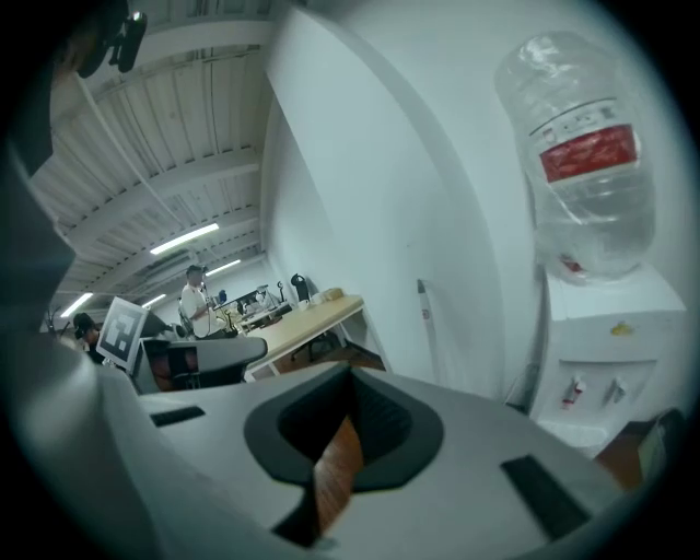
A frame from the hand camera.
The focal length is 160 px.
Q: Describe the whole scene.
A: A wide fisheye view shows an indoor workspace with white walls, a ribbed ceiling and strip lights. A white water dispenser with a large clear bottle stands on the right, and a long light-wood table with equipment on it is in the background. People in dark caps are on the left, and part of a grey and black gripper fills the foreground.
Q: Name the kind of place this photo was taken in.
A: An indoor workshop or office
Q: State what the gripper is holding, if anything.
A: Nothing that can be seen
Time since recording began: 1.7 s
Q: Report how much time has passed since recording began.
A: 1.7 s
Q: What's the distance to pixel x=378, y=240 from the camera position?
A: 0.563 m
